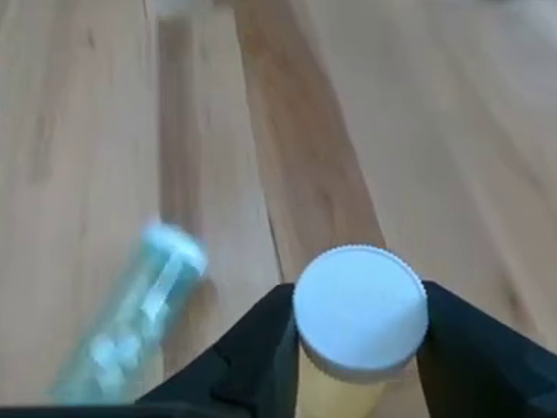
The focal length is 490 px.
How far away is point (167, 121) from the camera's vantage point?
0.786 feet

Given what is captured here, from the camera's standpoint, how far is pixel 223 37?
0.278 m

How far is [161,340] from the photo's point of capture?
173 mm

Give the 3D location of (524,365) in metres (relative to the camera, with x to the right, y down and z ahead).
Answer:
(0.034, 0.022, 0.065)

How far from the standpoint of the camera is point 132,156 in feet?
0.746

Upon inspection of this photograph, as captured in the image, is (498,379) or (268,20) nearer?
(498,379)

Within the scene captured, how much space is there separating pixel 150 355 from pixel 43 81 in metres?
0.167

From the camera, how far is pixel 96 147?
23.2cm

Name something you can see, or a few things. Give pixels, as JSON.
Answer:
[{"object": "pale yellow bottle", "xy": [341, 394]}]

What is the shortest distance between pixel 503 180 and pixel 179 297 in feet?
0.474

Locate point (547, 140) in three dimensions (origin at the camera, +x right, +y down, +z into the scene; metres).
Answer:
(0.126, -0.032, 0.222)

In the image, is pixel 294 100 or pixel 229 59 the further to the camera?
pixel 229 59

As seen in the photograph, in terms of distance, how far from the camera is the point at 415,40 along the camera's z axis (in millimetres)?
269

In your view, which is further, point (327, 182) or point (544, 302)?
point (327, 182)

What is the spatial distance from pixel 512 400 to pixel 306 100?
0.660 ft

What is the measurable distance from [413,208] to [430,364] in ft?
0.401

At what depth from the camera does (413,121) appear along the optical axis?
0.232 m

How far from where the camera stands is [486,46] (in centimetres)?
26.4
